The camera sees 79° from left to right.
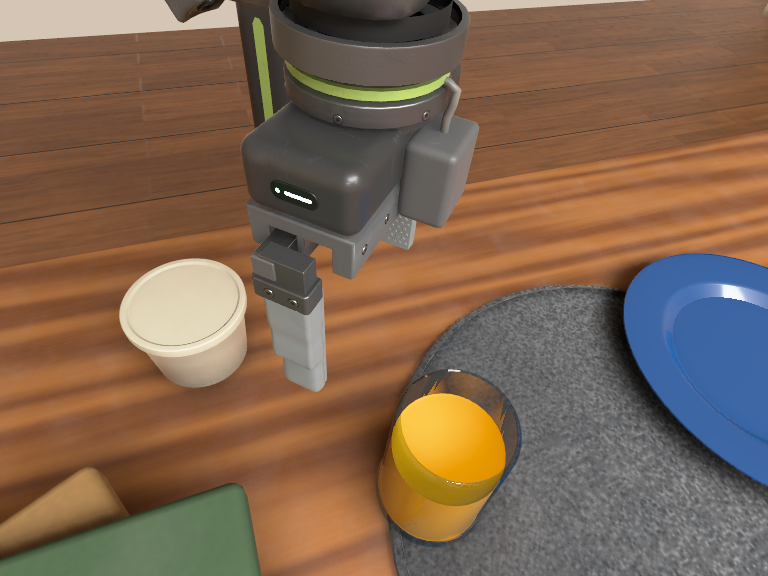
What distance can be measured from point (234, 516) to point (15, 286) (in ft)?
1.359

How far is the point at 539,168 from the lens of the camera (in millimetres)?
2039

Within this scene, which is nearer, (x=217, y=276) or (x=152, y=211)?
(x=217, y=276)

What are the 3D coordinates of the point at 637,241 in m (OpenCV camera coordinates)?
(0.340, -0.062, 0.624)

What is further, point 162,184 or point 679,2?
point 679,2

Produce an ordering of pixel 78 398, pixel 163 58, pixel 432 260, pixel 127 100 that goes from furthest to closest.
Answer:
pixel 163 58 → pixel 127 100 → pixel 432 260 → pixel 78 398

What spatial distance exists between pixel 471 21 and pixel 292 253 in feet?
11.372

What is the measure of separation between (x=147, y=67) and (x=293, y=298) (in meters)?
2.728

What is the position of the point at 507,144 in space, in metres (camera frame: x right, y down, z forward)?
(0.569, -0.662, 2.147)

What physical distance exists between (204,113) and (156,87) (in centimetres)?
34.6

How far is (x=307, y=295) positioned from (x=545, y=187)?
0.597 m

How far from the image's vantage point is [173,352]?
14.74 inches

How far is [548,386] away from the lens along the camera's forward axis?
465 millimetres

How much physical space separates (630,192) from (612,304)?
0.245 metres

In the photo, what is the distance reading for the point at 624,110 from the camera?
8.017 ft

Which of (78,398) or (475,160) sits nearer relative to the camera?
(78,398)

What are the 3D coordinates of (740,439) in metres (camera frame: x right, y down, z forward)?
(0.321, 0.136, 0.419)

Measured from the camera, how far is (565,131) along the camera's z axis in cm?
226.0

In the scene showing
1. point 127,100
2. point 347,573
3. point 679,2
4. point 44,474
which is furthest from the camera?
point 679,2

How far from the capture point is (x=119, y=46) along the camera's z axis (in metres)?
2.497

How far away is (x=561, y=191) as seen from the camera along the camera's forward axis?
684 millimetres

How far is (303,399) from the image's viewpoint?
441mm

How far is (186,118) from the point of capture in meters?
2.093
